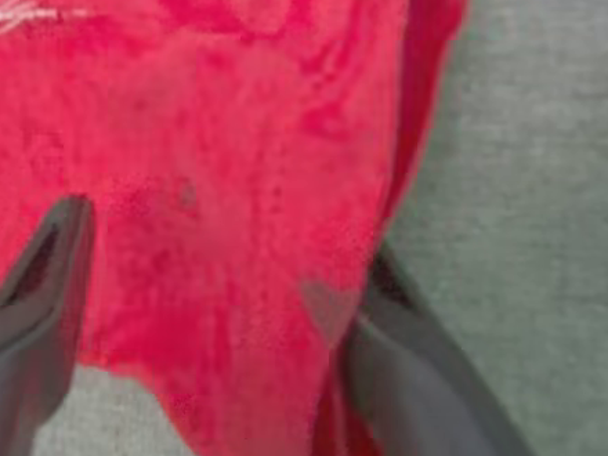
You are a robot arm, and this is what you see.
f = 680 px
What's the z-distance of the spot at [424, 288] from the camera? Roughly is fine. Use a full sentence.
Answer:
The camera sees the spot at [424, 288] at a depth of 12 centimetres.
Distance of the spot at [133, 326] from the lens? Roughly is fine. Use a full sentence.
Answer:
The depth at the spot at [133, 326] is 13 centimetres.
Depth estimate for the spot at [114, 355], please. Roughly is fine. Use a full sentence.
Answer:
Seen from the camera, the spot at [114, 355] lies at a depth of 13 centimetres.
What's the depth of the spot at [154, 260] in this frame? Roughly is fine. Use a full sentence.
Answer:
The z-distance from the camera to the spot at [154, 260] is 12 centimetres.
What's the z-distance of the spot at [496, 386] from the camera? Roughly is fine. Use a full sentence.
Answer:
From where the picture was taken, the spot at [496, 386] is about 12 centimetres away.
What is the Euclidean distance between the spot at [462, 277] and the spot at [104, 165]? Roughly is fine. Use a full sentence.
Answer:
A straight line from the spot at [462, 277] to the spot at [104, 165] would be 7 centimetres long.
